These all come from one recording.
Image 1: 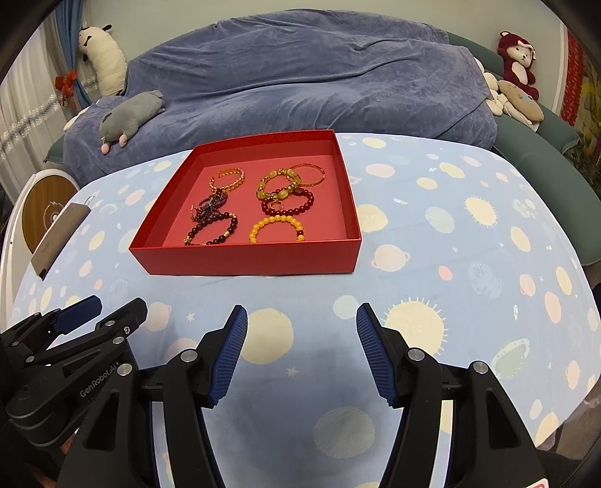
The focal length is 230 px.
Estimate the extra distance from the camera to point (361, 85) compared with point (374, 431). Approximately 0.753 m
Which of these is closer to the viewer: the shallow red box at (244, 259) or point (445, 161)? The shallow red box at (244, 259)
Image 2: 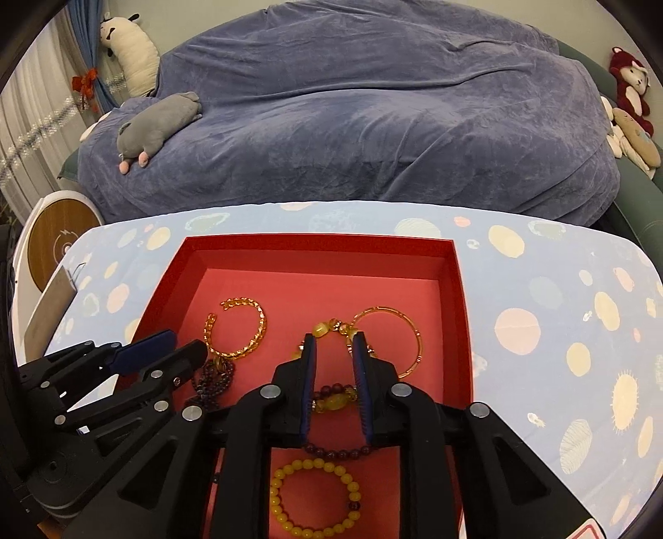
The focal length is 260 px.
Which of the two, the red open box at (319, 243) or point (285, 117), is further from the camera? Point (285, 117)
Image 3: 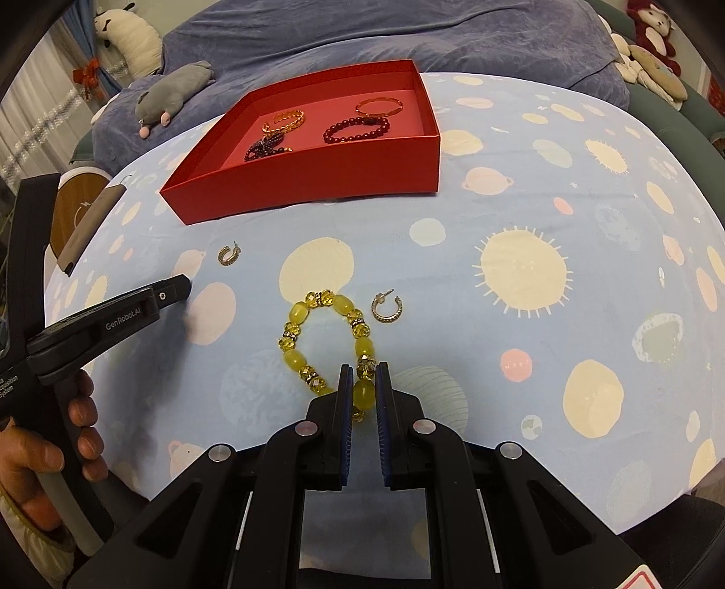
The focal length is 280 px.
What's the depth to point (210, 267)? Approximately 0.200 m
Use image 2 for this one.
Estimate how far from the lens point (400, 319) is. Approximately 0.195 m
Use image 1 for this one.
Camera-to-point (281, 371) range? Approximately 0.177 m
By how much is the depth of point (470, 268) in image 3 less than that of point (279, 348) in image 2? 0.031 m
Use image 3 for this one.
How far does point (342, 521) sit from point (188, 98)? Approximately 1.369 m
